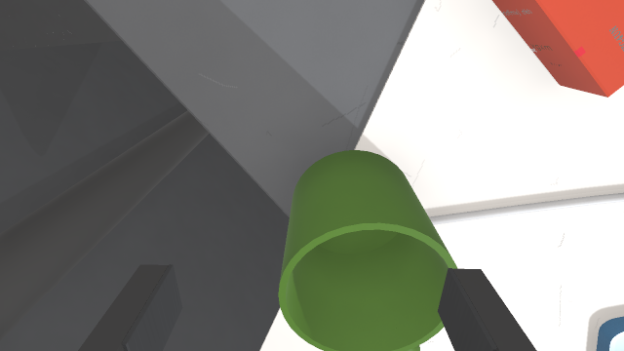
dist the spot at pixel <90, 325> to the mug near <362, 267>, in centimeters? ~35.7 centimeters
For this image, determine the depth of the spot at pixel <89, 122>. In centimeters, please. ~54.7 centimeters
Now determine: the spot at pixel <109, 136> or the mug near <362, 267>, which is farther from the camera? the spot at pixel <109, 136>
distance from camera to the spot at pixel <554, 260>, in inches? ~8.6 inches
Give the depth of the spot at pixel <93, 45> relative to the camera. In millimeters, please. ~678 millimeters
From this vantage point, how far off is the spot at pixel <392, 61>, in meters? ~0.167 meters
